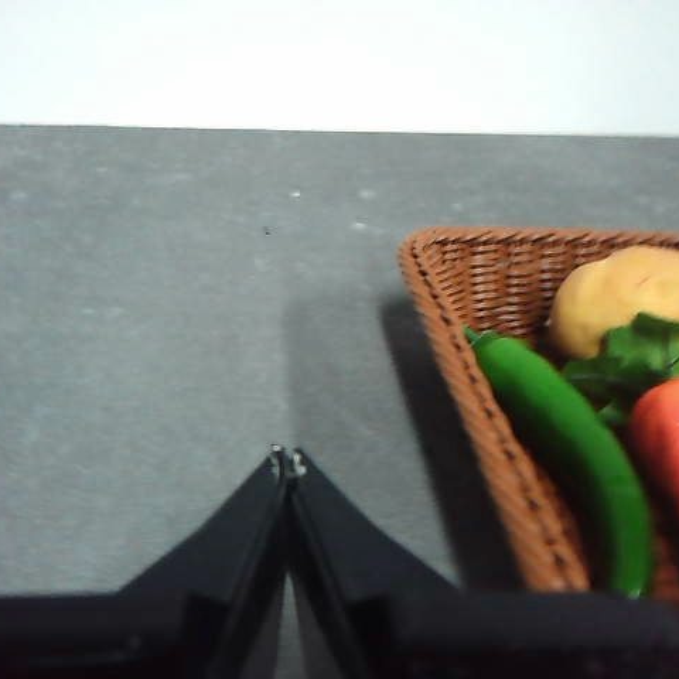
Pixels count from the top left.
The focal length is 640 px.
Which way the yellow-brown potato moves to reach the brown wicker basket at (477, 276), left or right in the image: left.
In this shot, the vertical image direction of the green pepper with respect to the brown wicker basket at (477, 276) is down.
The horizontal direction the yellow-brown potato must move in the image to reach the green pepper is left.
